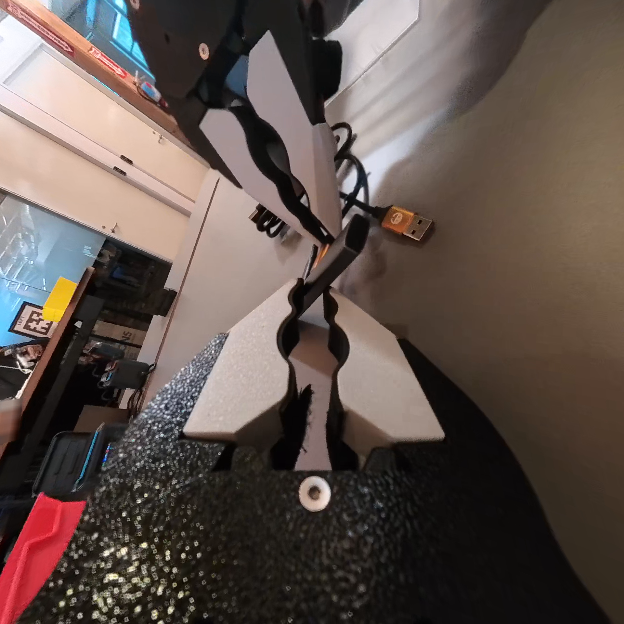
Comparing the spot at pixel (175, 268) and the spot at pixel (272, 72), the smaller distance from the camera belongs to the spot at pixel (272, 72).
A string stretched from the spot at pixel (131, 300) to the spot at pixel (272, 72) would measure 422.6 cm.
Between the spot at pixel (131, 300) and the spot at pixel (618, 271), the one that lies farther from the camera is the spot at pixel (131, 300).
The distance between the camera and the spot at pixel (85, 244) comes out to 330.5 cm.
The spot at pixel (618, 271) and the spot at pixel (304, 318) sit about 15.8 cm from each other.
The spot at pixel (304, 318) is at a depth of 20.1 cm.
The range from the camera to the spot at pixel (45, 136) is 323.2 cm.
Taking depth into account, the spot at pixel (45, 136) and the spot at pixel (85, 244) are 139.2 cm apart.
